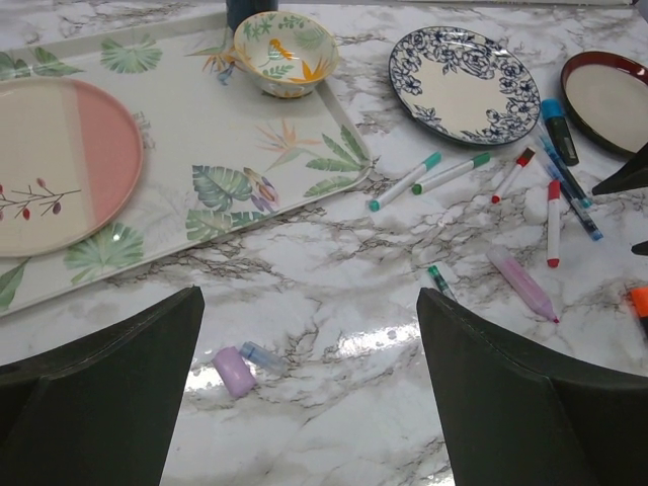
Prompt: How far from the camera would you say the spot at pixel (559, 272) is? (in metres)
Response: 0.460 m.

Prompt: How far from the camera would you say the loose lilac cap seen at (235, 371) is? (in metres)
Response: 0.347 m.

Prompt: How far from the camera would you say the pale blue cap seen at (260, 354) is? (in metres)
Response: 0.364 m.

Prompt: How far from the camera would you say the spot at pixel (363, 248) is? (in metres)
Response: 0.433 m.

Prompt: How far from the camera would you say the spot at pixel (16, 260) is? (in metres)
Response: 0.362 m.

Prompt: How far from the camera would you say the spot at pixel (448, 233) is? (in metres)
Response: 0.458 m.

